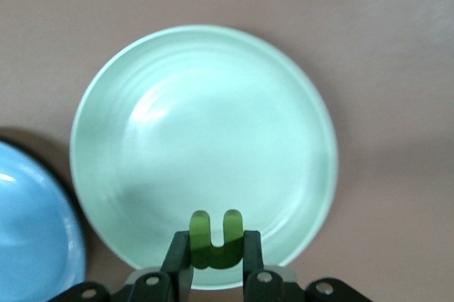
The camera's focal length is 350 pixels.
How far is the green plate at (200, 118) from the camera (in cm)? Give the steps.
Physical size ≈ 19.6 cm
Edge pixels: (71, 149), (334, 142)
Size in pixels = √((334 - 71)² + (149 - 142)²) = 263 px
Distance from the camera = focal length × physical size / size in pixels = 350 × 19.6 / 263 = 26.1 cm
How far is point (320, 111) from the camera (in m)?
0.243
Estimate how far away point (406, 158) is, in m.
0.267
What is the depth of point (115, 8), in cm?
28.0
